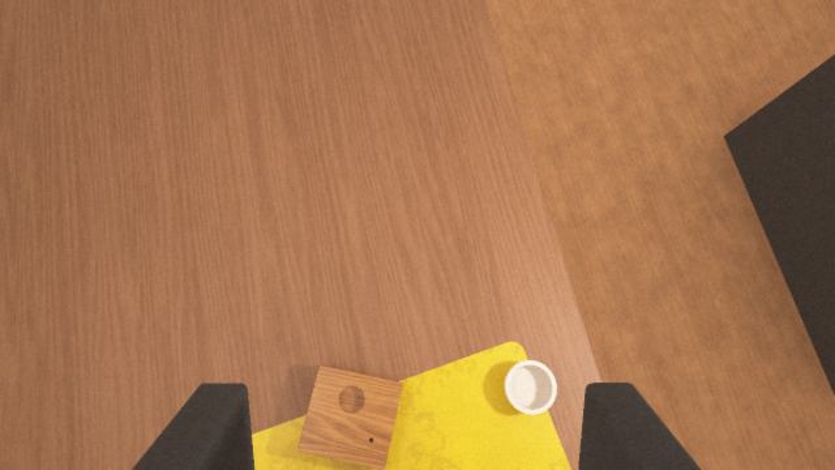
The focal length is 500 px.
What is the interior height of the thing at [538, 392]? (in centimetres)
1.8
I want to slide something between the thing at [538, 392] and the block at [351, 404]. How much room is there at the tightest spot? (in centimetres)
10.5
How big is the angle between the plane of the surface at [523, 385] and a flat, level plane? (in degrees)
0
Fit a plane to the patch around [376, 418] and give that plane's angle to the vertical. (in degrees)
90
